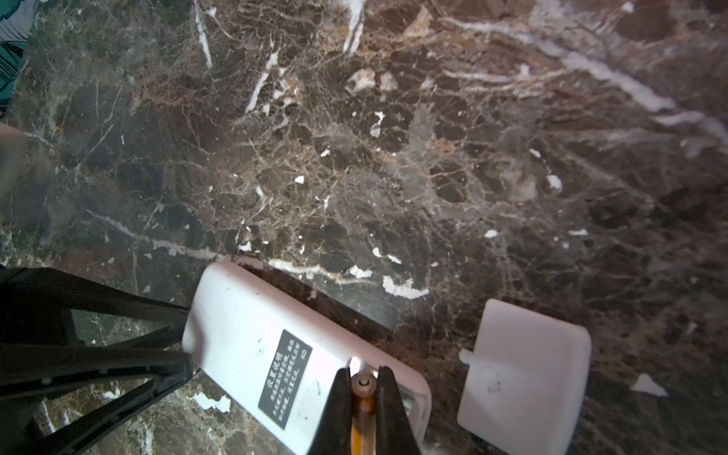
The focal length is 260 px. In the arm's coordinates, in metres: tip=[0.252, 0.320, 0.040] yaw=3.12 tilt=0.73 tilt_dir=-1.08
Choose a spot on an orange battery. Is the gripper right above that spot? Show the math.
Orange battery: pixel (362, 384)
Where the gripper would land: (381, 361)
Error right in the picture ≈ 0.006 m (measured parallel to the ground, though from here the point appears left of the landing spot)
Error up in the picture ≈ 0.003 m
Picture right, in the arm's axes = (cos(yaw), sin(yaw)) = (cos(3.12), sin(3.12)) = (-1.000, 0.022)
Picture up, in the arm's axes = (-sin(yaw), cos(yaw)) = (-0.022, -1.000)
Move = error right * picture right + error up * picture up = 0.006 * (-1.000, 0.022) + 0.003 * (-0.022, -1.000) = (-0.006, -0.003) m
Goal = tip + move = (0.252, 0.320) + (-0.006, -0.003) = (0.246, 0.317) m
Distance to move = sqrt((-0.006)^2 + (-0.003)^2) = 0.007 m
Lined up (within 0.02 m)? 0.007 < 0.02, so yes
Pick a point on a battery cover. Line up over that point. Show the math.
Battery cover: pixel (523, 375)
Where the gripper would land: (381, 361)
Error right in the picture ≈ 0.056 m
Error up in the picture ≈ 0.002 m
Picture right, in the arm's axes = (cos(yaw), sin(yaw)) = (cos(3.12), sin(3.12)) = (-1.000, 0.022)
Picture up, in the arm's axes = (-sin(yaw), cos(yaw)) = (-0.022, -1.000)
Move = error right * picture right + error up * picture up = 0.056 * (-1.000, 0.022) + 0.002 * (-0.022, -1.000) = (-0.056, -0.001) m
Goal = tip + move = (0.252, 0.320) + (-0.056, -0.001) = (0.196, 0.319) m
Distance to move = sqrt((-0.056)^2 + (-0.001)^2) = 0.056 m
Lined up to begin with (within 0.02 m)? 0.056 >= 0.02, so no
